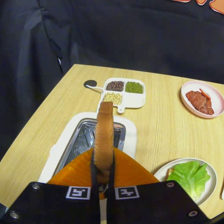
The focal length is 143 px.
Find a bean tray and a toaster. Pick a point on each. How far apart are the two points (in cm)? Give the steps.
Bean tray: at (123, 94), depth ≈ 51.4 cm
Toaster: at (87, 137), depth ≈ 25.8 cm
Gap across the image ≈ 13.8 cm
Depth gap = 51.4 - 25.8 = 25.6 cm
Total distance = √(gap across the image² + depth gap²) = √(13.8² + 25.6²) = 29.1 cm
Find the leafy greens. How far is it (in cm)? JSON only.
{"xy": [191, 176], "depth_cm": 23.6}
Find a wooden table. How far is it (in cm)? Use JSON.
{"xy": [165, 129], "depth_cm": 40.1}
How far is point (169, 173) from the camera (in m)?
0.268
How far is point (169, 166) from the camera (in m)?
0.288
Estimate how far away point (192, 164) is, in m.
0.265
